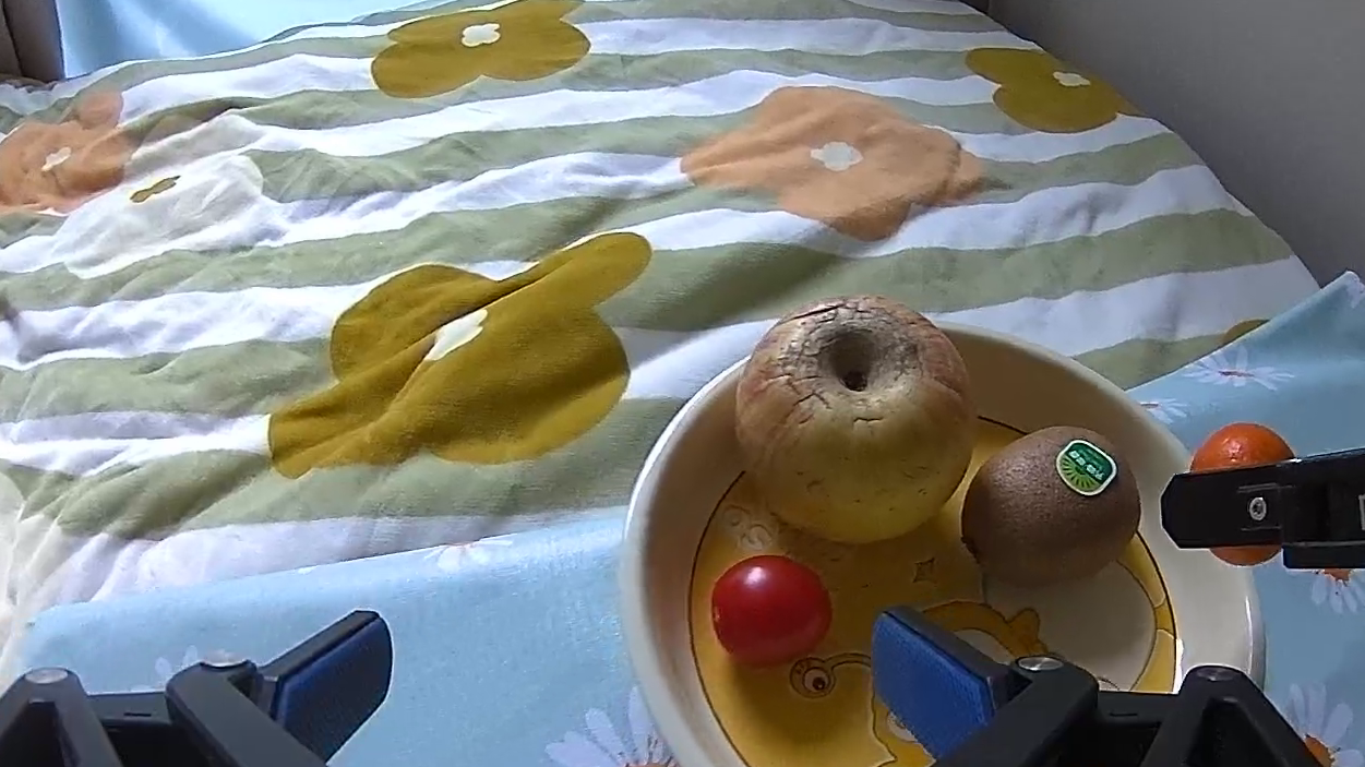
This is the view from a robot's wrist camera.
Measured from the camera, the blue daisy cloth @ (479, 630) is 0.241 m away.
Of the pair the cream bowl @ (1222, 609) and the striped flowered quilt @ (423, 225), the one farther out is the striped flowered quilt.
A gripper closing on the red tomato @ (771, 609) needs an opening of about 0.033 m.
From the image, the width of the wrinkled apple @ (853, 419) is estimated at 0.066 m.
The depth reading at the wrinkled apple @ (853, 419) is 0.207 m.
